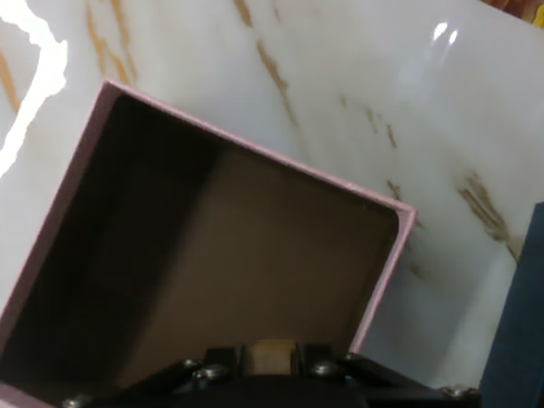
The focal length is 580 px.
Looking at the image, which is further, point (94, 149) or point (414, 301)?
point (414, 301)

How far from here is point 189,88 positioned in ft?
1.058

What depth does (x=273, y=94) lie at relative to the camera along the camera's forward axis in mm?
318

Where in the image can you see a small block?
[272,355]

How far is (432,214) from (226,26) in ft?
0.499

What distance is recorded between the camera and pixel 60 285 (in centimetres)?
31.1

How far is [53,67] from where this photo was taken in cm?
32.9

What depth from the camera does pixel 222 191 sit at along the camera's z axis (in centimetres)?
31.5

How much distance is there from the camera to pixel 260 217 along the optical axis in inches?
12.34

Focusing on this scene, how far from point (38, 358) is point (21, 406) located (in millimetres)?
58

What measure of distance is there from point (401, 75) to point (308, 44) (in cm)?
5.3

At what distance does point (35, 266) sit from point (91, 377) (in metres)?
0.081

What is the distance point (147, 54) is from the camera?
32.5cm

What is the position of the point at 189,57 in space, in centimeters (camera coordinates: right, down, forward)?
(-4.6, -8.1, 32.3)

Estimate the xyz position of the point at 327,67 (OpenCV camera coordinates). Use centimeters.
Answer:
(3.0, -7.4, 31.6)

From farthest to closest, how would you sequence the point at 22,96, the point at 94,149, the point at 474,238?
the point at 22,96
the point at 474,238
the point at 94,149

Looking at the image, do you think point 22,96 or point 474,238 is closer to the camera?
point 474,238

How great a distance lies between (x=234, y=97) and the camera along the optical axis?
0.320 meters
